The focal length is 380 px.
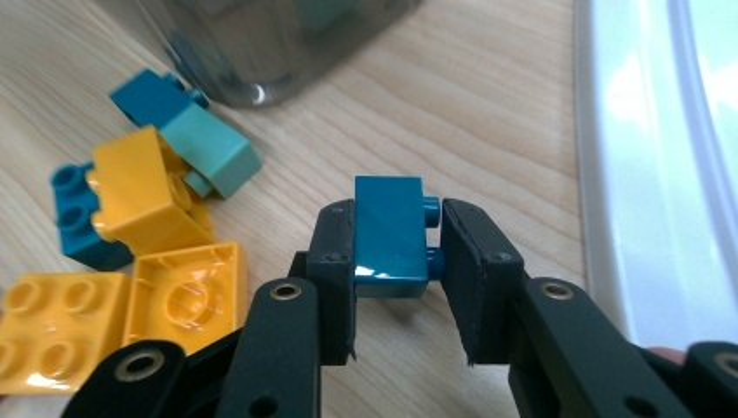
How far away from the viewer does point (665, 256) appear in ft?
0.355

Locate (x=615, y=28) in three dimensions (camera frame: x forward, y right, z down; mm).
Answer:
(153, 101, -73)

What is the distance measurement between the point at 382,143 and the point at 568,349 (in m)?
0.105

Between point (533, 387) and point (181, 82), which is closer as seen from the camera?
point (533, 387)

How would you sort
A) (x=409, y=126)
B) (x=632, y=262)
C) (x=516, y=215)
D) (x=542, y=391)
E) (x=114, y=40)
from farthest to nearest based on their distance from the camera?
1. (x=114, y=40)
2. (x=409, y=126)
3. (x=516, y=215)
4. (x=632, y=262)
5. (x=542, y=391)

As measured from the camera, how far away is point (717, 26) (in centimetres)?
15.2

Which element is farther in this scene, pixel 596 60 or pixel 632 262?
pixel 596 60

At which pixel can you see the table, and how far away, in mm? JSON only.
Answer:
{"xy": [486, 105], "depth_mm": 151}

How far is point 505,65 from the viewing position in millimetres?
161

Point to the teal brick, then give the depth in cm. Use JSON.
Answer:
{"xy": [392, 237], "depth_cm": 9.0}

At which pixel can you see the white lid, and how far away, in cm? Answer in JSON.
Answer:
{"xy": [662, 157], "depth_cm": 12.6}

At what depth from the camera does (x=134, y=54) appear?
0.180 metres

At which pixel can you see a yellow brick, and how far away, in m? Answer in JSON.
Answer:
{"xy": [143, 187], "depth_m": 0.106}

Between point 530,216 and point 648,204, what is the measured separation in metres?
0.034

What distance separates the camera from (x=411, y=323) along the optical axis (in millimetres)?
114

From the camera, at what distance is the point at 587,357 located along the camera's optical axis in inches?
2.05

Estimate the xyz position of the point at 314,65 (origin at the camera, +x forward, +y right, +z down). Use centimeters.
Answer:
(15.0, -2.1, -5.7)

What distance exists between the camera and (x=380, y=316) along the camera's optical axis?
0.116 m

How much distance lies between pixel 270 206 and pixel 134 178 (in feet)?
0.142

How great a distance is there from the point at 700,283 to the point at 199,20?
6.55 inches

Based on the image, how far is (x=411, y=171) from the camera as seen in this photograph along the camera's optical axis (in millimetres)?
139
